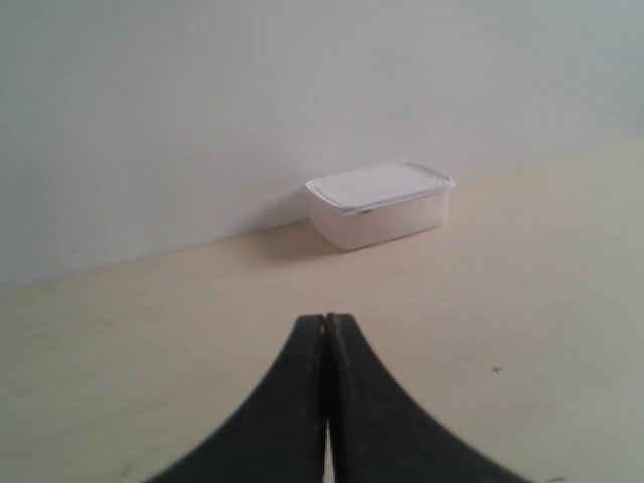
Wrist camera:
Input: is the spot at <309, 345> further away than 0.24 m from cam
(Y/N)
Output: N
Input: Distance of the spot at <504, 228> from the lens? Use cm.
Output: 65.9 cm
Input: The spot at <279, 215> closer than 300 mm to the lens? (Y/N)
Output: N
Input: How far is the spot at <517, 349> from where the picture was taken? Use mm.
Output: 440 mm
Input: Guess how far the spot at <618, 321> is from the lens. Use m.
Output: 0.466 m
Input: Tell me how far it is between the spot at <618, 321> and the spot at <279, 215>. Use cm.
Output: 43.3 cm
